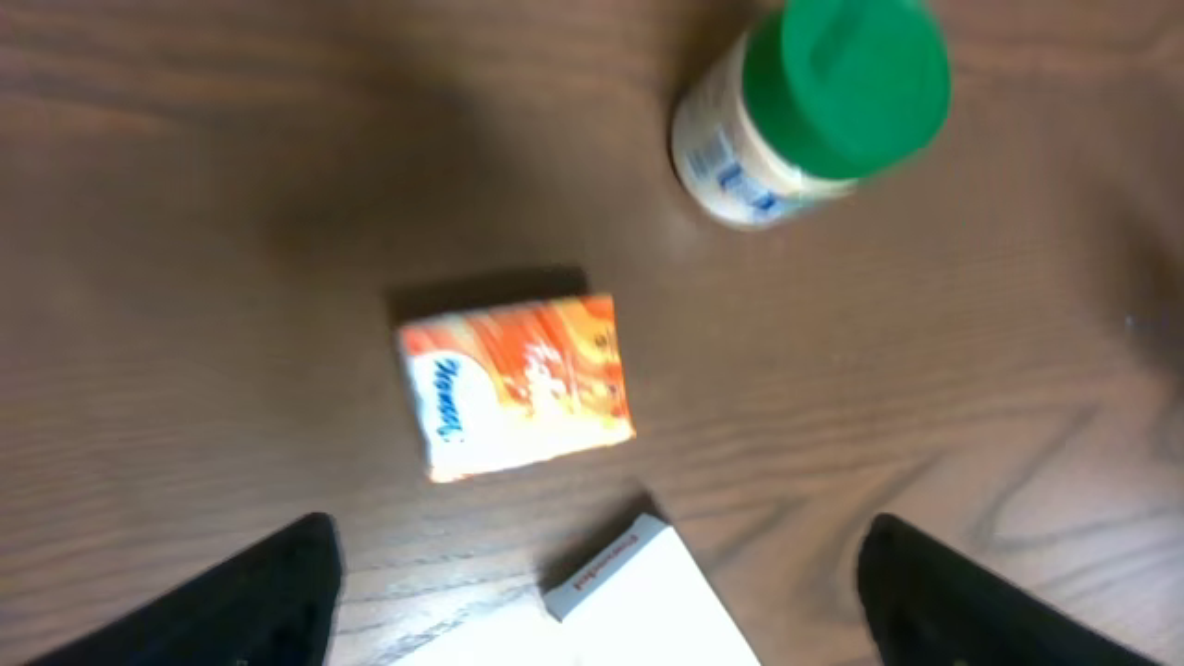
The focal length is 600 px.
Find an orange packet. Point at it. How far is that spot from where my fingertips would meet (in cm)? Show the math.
Where the fingertips would meet: pixel (590, 546), depth ≈ 9.5 cm
Orange packet: pixel (515, 372), depth ≈ 19.6 cm
Forward = object depth − fingertip depth = 19.6 − 9.5 = 10.1 cm
Right of the fingertips ≈ -2.6 cm
Down from the fingertips ≈ -2.1 cm
Straight-line distance = √(forward² + right² + down²) = √(10.1² + (-2.6)² + (-2.1)²) = 10.6 cm
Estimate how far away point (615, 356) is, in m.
0.21
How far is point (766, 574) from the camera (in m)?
0.25
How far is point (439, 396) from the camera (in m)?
0.19
